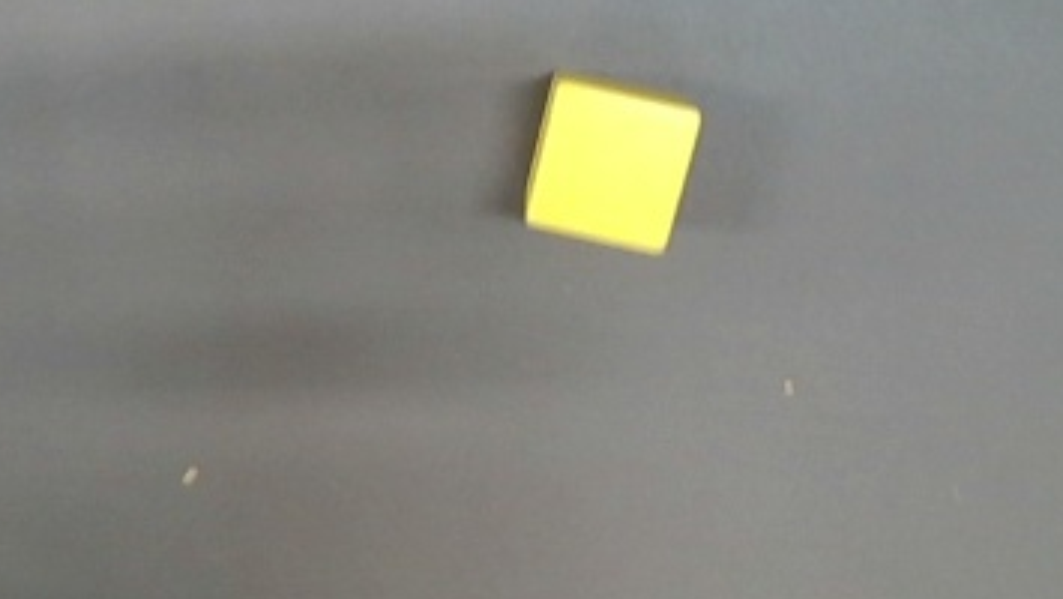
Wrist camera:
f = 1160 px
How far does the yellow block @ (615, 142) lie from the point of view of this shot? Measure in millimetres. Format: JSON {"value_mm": 390}
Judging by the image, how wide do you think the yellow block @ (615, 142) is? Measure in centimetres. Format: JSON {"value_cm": 5.1}
